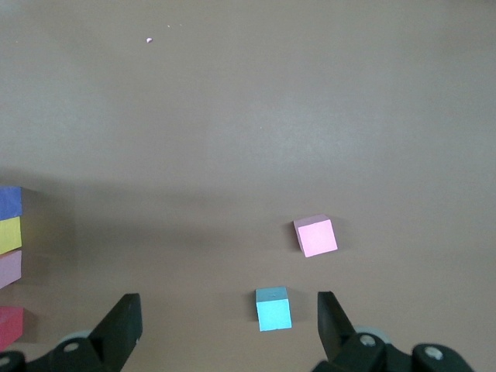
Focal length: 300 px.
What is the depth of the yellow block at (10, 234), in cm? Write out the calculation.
True size ≈ 6.2 cm
Endpoints: (10, 218), (10, 250)
Apparent size = 250 - 218 = 32 px
Distance = focal length × true size / apparent size = 300 × 6.2 / 32 = 58.1 cm
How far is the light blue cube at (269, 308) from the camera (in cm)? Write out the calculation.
True size ≈ 6.1 cm
Endpoints: (257, 310), (289, 306)
Apparent size = √((289 - 257)² + (310 - 306)²) = 32 px
Distance = focal length × true size / apparent size = 300 × 6.1 / 32 = 57.2 cm
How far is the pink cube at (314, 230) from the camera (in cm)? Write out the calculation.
True size ≈ 7.2 cm
Endpoints: (311, 217), (320, 253)
Apparent size = √((320 - 311)² + (253 - 217)²) = 37 px
Distance = focal length × true size / apparent size = 300 × 7.2 / 37 = 58.4 cm
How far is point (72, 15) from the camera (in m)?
0.570
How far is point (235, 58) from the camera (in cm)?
57.9
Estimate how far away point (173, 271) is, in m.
0.618
